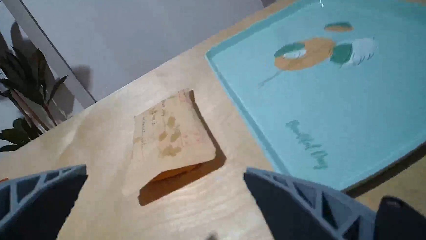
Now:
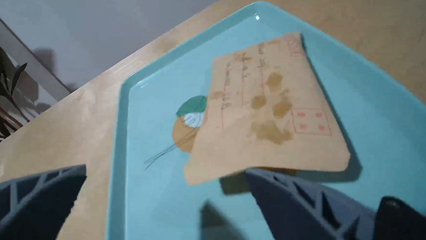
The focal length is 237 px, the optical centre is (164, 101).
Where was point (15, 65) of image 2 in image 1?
[55, 77]
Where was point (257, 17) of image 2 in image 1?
[321, 3]
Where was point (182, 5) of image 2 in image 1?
[217, 31]
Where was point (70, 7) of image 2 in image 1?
[112, 29]
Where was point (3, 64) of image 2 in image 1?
[44, 73]
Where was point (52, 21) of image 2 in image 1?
[93, 41]
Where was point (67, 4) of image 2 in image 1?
[109, 26]
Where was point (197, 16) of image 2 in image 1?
[260, 12]
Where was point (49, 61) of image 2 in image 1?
[85, 79]
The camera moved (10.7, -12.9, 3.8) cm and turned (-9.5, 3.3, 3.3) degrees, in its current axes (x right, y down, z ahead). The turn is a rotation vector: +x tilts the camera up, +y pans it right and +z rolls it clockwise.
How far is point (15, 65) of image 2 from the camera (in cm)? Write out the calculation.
In image 1: (55, 77)
Lens distortion: too large to triangulate
Estimated depth ≈ 136.5 cm
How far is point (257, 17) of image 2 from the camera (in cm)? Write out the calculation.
In image 1: (321, 3)
Lens distortion: too large to triangulate
Estimated depth ≈ 30.8 cm
